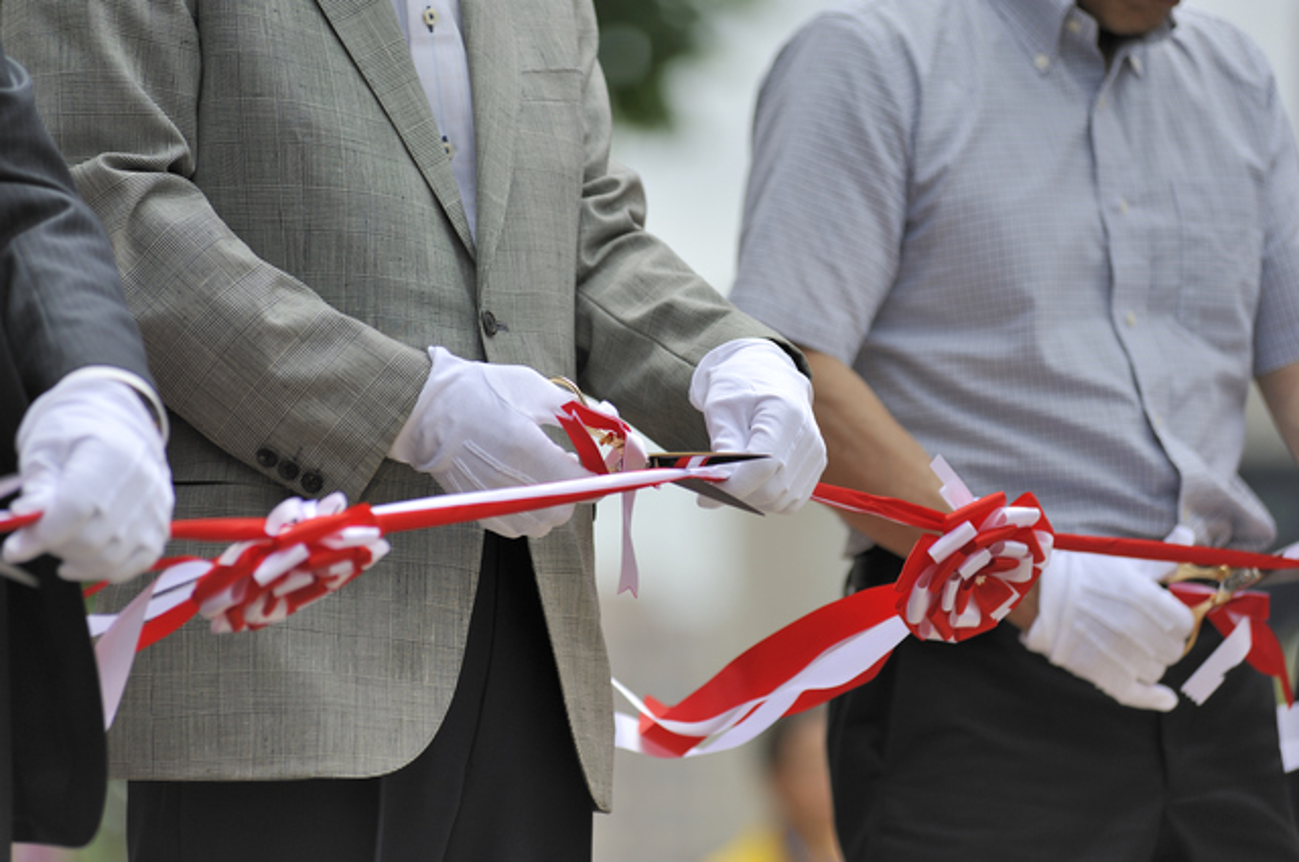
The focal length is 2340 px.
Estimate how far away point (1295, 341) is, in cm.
267.9
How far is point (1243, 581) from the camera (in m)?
2.492
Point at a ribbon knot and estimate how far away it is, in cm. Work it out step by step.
Location: (289, 562)
Endpoints: (201, 613), (374, 518)
Apparent span = sqrt((374 - 201)^2 + (613 - 518)^2) = 197 px
Actual span ≈ 14.5 cm
Depth = focal length * actual span / apparent span = 2340 * 14.5 / 197 = 172.2 cm
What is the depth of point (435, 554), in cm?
200.5
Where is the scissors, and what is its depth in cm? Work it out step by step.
Location: (676, 457)
Endpoints: (551, 382), (760, 512)
Apparent span = sqrt((760 - 551)^2 + (512 - 382)^2) = 246 px
Actual span ≈ 20.7 cm
Depth = focal length * actual span / apparent span = 2340 * 20.7 / 246 = 196.9 cm
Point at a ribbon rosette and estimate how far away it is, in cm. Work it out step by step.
Location: (863, 621)
Endpoints: (620, 747), (1042, 512)
Apparent span = sqrt((1042 - 620)^2 + (747 - 512)^2) = 483 px
Actual span ≈ 45.7 cm
Depth = focal length * actual span / apparent span = 2340 * 45.7 / 483 = 221.4 cm
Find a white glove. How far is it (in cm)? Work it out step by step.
Location: (490, 435)
Endpoints: (427, 382), (571, 508)
Apparent span = sqrt((571 - 427)^2 + (508 - 382)^2) = 191 px
Actual span ≈ 15.8 cm
Depth = focal length * actual span / apparent span = 2340 * 15.8 / 191 = 193.6 cm
